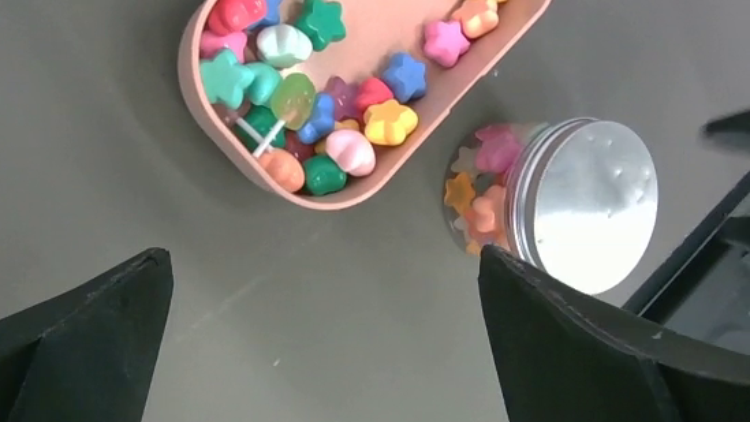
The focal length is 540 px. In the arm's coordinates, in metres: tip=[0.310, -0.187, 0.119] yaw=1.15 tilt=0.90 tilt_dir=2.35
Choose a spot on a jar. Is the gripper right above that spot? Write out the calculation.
Jar: at (563, 194)
Spot straight below the gripper: (231, 223)
Offset right in the image ≈ 0.133 m
Offset up in the image ≈ 0.014 m
Image right, in the arm's axes = (cos(yaw), sin(yaw)) = (cos(1.15), sin(1.15)) = (0.408, 0.913)
Image up, in the arm's axes = (-sin(yaw), cos(yaw)) = (-0.913, 0.408)
Move = offset right × image right + offset up × image up = 0.133 × (0.408, 0.913) + 0.014 × (-0.913, 0.408) = (0.041, 0.127) m
New position = tip + move = (0.310, -0.187) + (0.041, 0.127) = (0.351, -0.060) m
Distance to move = √(0.041² + 0.127²) = 0.133 m
Lined up (within 0.02 m)? 0.133 ≥ 0.02, so no
